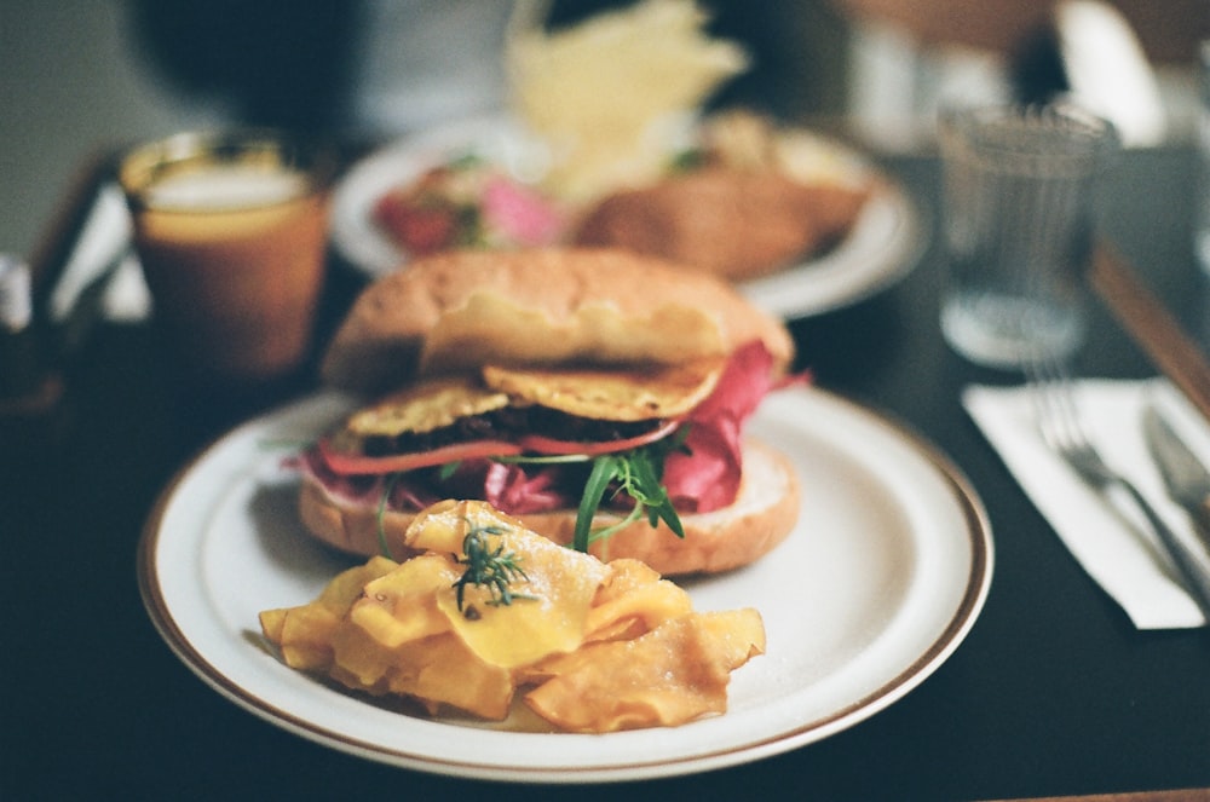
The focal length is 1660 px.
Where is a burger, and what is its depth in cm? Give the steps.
Position in the image: (555, 408)
Edge pixels: (323, 379), (784, 455)
Size in the image = √((784 - 323)² + (455 - 379)²) = 467 px
Physical size ≈ 14.4 cm
Distance = focal length × physical size / size in the image = 1660 × 14.4 / 467 = 51.2 cm
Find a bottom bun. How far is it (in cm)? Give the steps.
Position in the image: (633, 542)
Edge pixels: (310, 528), (796, 520)
Size in the image = √((796 - 310)² + (528 - 520)²) = 486 px
Physical size ≈ 14.6 cm
Distance = focal length × physical size / size in the image = 1660 × 14.6 / 486 = 49.9 cm
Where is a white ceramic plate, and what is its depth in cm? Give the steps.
Position in the image: (811, 600)
Edge pixels: (151, 612), (986, 588)
Size in the image = √((986 - 151)² + (612 - 588)²) = 835 px
Physical size ≈ 24.3 cm
Distance = focal length × physical size / size in the image = 1660 × 24.3 / 835 = 48.3 cm
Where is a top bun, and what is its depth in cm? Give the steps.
Position in the image: (539, 317)
Edge pixels: (339, 328), (778, 321)
Size in the image = √((778 - 339)² + (328 - 321)²) = 439 px
Physical size ≈ 14.5 cm
Distance = focal length × physical size / size in the image = 1660 × 14.5 / 439 = 54.8 cm
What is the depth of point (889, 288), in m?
0.716
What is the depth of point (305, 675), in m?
0.444
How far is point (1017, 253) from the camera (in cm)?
67.3
